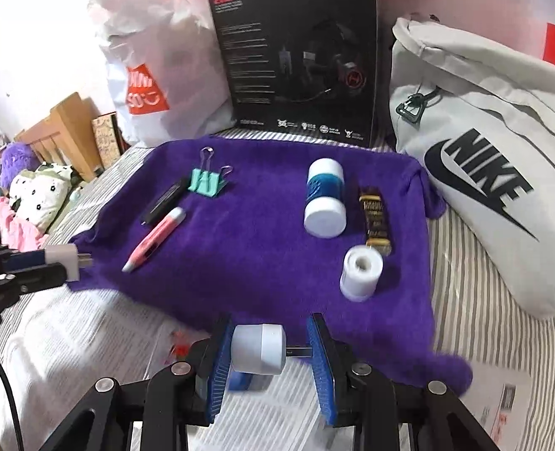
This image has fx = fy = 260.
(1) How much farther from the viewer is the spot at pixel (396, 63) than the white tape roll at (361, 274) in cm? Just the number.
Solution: 5.5
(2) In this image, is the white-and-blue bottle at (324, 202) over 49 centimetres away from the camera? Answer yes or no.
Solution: no
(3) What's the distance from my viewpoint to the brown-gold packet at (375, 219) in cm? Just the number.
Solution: 22.5
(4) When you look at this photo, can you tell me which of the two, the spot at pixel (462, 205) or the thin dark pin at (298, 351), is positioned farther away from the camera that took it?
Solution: spot at pixel (462, 205)
